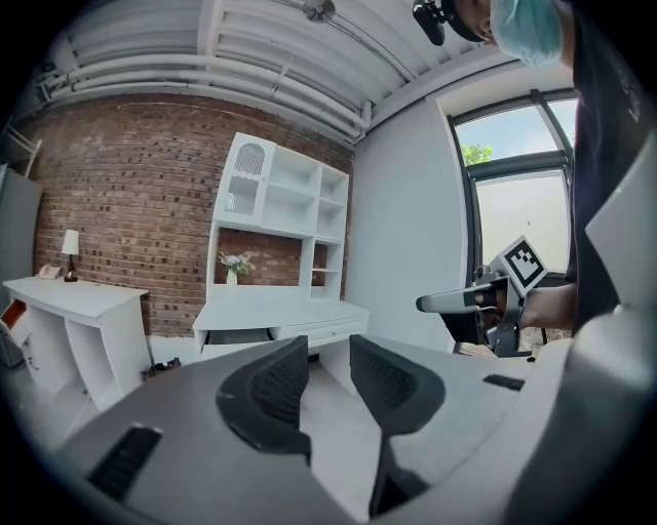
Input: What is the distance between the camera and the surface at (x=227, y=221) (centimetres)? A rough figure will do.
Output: 86 centimetres
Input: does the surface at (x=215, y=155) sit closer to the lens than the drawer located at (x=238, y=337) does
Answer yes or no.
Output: No
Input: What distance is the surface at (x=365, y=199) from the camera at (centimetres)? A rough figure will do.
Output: 160 centimetres
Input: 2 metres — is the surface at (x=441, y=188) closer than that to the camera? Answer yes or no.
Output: Yes
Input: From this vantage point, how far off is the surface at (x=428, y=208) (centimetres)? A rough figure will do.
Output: 102 centimetres
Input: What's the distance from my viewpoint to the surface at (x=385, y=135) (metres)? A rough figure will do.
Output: 1.39 metres
